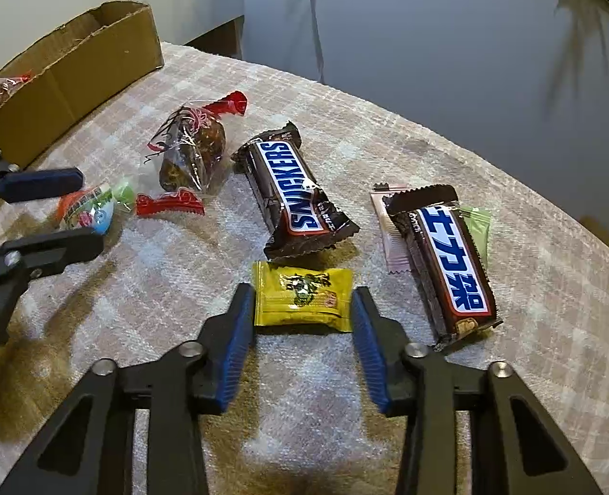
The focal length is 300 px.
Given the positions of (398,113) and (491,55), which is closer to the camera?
(491,55)

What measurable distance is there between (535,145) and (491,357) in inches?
22.00

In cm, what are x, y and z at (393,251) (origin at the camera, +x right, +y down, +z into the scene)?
(4.2, 0.2, 13.8)

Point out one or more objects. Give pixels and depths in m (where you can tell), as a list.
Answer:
- small yellow candy packet (303, 297): 0.120 m
- clear-wrapped brown cake (194, 150)

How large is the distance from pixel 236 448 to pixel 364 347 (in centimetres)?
6.8

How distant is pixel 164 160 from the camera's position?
0.131 metres

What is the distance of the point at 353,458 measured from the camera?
0.323 ft

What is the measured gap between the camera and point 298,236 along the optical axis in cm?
12.5

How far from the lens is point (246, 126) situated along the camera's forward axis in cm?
17.7

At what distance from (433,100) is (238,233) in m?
0.555

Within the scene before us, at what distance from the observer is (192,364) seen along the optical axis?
0.073m

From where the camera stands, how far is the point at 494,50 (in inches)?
13.95

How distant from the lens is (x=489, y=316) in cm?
10.6

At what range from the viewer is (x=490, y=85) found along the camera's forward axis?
0.413 meters

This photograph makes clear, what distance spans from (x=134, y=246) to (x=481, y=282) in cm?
16.6

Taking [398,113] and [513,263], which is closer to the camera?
[513,263]

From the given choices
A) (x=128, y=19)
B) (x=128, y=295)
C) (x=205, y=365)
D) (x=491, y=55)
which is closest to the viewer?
(x=205, y=365)

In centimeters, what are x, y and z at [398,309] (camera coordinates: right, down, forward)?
(4.2, 2.8, 12.8)
